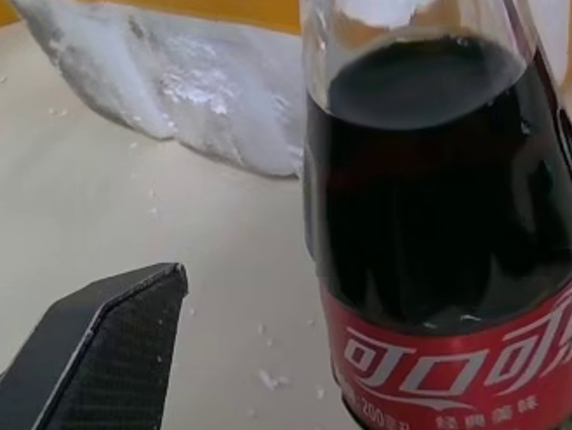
Between the bottle seen at (454, 265) and the surface at (524, 32), how far is it? 3.6 centimetres.
For my depth test, please say which of the surface at (113, 392) and the bottle seen at (454, 265) is the farther object. The bottle seen at (454, 265).
Tell me which of the surface at (505, 382) and the surface at (124, 281) sits nearer to the lens. The surface at (124, 281).
